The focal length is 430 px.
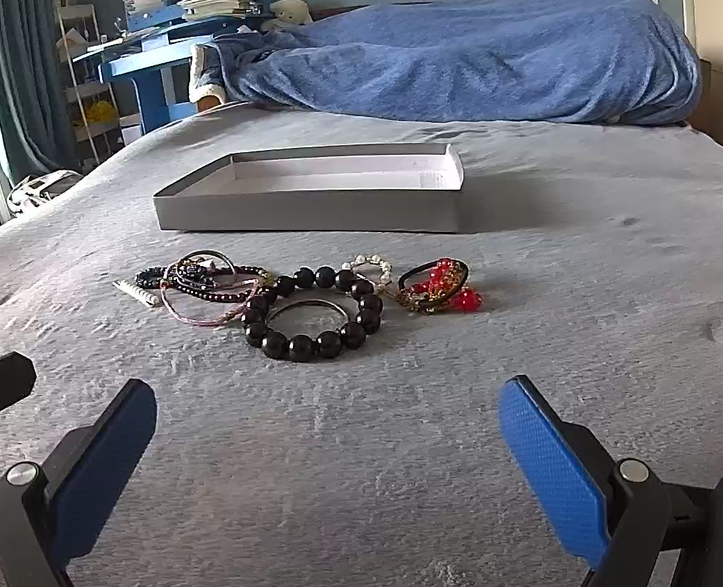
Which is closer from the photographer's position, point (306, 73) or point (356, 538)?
point (356, 538)

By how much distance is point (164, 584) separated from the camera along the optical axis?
111mm

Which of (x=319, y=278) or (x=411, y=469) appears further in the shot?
(x=319, y=278)

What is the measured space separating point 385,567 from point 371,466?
0.149 feet

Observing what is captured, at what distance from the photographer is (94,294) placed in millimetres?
296

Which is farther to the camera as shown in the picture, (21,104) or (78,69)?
(78,69)

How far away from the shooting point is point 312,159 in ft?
1.700

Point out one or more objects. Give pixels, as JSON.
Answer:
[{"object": "small pearl bracelet", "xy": [372, 261]}, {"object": "thin metal hoop", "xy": [312, 312]}]

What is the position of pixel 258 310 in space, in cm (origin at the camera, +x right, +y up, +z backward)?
(-6.2, -1.0, -25.5)

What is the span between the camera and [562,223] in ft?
1.169

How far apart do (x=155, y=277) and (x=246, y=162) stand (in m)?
0.272

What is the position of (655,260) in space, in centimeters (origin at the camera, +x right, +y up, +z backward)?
(24.0, 2.2, -28.6)

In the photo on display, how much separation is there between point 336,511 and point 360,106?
3.327 feet

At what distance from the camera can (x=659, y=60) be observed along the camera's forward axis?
69.5 cm

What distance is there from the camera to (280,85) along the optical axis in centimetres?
102.8

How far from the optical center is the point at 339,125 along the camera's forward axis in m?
0.835

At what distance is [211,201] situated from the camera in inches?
14.30

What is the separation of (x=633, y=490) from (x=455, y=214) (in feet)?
0.969
